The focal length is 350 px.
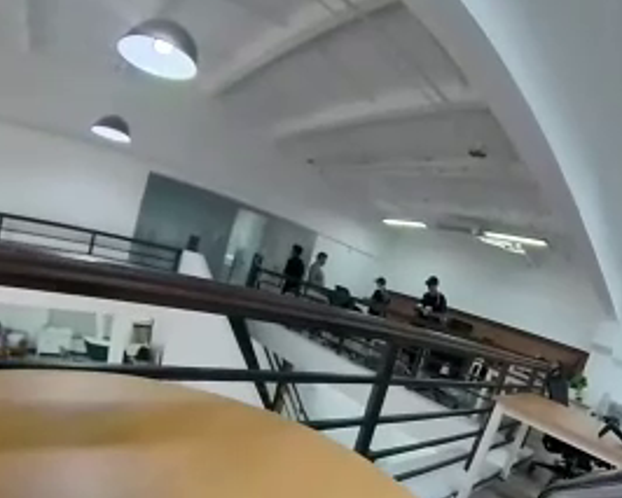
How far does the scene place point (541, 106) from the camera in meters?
1.613

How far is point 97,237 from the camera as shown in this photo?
5420 mm

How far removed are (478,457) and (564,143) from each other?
1948 millimetres

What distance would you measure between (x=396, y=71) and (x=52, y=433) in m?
4.414

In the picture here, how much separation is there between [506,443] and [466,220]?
4466 millimetres

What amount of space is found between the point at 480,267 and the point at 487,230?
2.365 ft

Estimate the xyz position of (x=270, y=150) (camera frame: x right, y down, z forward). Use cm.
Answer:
(-77.1, -184.3, 698.4)

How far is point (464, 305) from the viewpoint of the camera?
6.117 metres

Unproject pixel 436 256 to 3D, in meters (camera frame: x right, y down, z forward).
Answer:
(2.375, 0.058, 6.649)

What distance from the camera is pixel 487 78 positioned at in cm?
148.0

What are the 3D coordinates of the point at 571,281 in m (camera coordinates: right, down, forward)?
(4.463, 0.297, 5.200)

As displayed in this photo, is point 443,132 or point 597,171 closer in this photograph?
point 597,171

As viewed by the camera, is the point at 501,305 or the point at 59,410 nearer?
the point at 59,410

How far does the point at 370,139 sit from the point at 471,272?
296.8cm

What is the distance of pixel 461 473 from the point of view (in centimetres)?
181.4

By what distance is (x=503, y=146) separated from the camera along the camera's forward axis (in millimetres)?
4242

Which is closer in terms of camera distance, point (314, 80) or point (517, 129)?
point (517, 129)

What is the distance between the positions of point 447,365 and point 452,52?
366.6 centimetres

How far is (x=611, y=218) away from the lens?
3043mm

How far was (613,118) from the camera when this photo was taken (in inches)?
96.63

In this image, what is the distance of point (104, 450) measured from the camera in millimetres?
436

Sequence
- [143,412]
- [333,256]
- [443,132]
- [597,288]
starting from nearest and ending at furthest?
[143,412] → [597,288] → [443,132] → [333,256]

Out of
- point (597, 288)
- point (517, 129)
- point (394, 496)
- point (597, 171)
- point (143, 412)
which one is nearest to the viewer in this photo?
point (394, 496)
